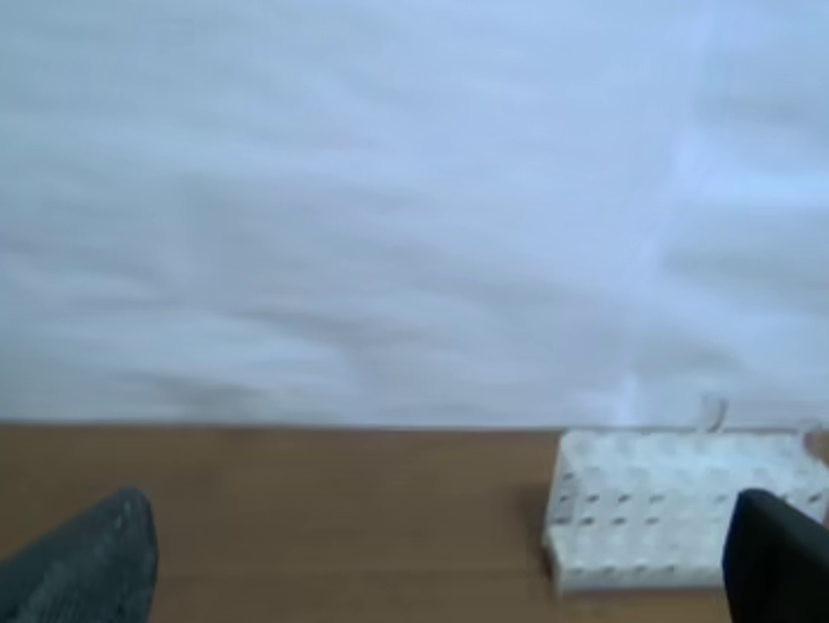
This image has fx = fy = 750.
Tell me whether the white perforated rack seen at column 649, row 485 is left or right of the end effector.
right
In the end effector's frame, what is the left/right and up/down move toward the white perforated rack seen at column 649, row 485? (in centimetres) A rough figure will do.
right: 13, then down: 27
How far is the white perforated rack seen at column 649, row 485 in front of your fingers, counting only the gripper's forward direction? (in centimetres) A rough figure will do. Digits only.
30
